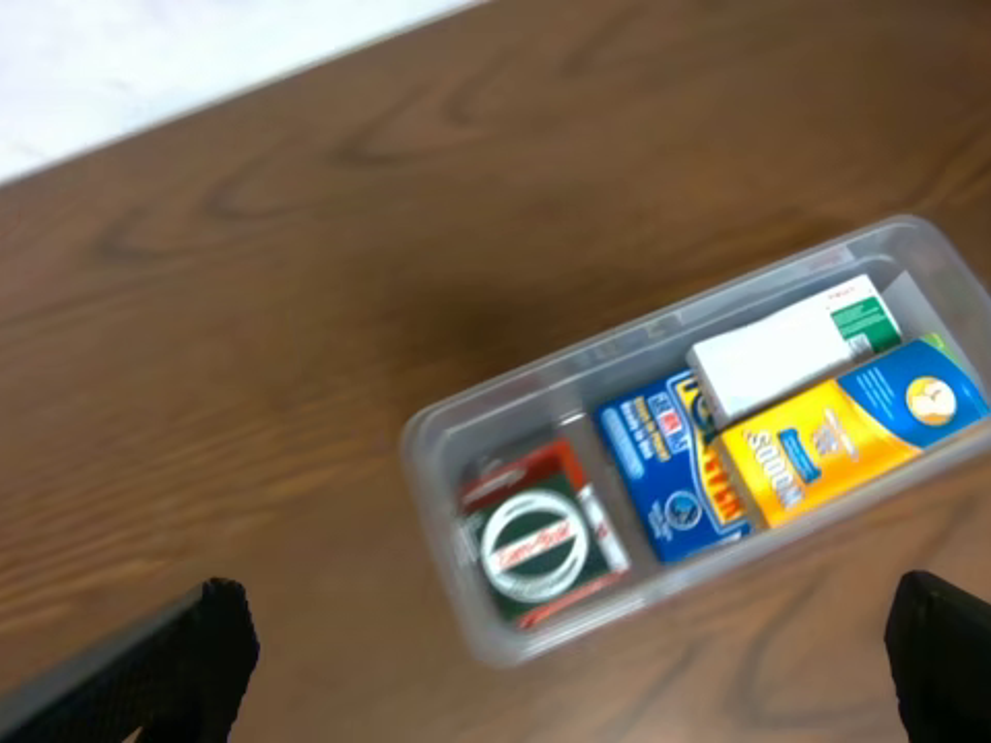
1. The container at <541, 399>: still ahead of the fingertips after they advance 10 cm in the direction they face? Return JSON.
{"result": true}
